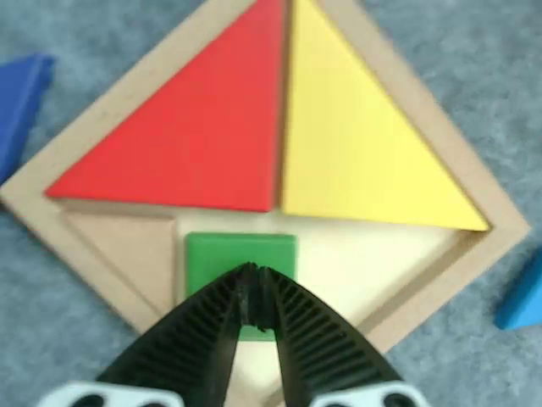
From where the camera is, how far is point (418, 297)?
0.428ft

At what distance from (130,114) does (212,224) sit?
1.63 inches

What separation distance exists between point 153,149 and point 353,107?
0.062 meters

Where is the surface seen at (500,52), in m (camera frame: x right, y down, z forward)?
(0.074, -0.051, 0.130)

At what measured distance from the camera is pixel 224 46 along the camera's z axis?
112mm

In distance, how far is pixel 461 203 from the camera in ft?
0.410

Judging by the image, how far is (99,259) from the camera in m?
0.121

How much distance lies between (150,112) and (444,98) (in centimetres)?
9.6

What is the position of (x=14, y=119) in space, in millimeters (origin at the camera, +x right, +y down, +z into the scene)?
(-77, -24, 110)

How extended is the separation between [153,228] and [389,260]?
0.081m

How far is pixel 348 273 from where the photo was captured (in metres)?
0.133

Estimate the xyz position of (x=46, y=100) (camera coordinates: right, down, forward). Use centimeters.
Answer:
(-7.3, -3.2, 11.9)

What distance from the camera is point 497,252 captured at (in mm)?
130

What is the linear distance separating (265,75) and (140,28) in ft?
0.138

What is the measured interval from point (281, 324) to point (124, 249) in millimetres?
60

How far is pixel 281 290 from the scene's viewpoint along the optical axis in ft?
0.367

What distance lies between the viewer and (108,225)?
0.405 feet

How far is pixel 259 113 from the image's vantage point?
0.378ft
